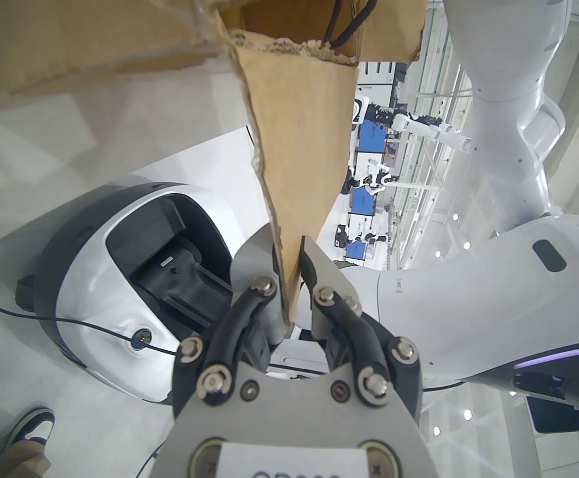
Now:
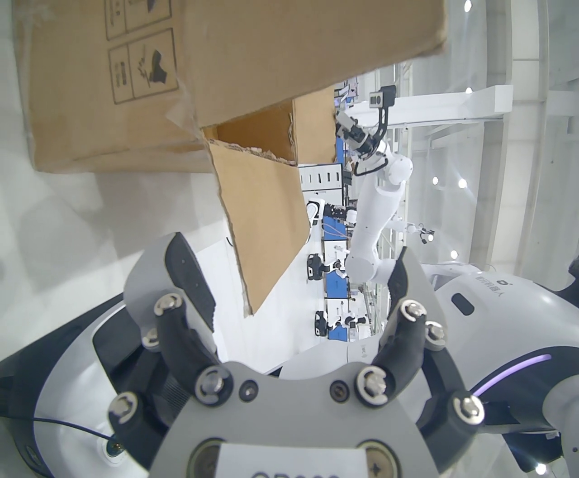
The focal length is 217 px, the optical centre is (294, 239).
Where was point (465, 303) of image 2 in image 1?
[553, 256]
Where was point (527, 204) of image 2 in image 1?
out of view
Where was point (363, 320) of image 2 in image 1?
[383, 238]
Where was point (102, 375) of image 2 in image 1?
[121, 278]
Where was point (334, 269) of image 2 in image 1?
[363, 184]
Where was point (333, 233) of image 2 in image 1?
[369, 143]
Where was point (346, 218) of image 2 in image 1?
[392, 124]
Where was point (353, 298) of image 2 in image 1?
[376, 215]
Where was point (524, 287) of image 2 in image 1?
out of view
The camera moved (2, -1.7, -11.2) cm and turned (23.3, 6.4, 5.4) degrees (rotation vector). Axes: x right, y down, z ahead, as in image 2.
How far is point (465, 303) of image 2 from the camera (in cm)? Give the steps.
Same point in image 1: (553, 256)
Lens distortion: too large to triangulate
Estimated depth: about 40.4 cm
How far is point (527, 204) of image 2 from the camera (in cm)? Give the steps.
Same point in image 1: out of view, so can't triangulate
Estimated depth: about 393.3 cm
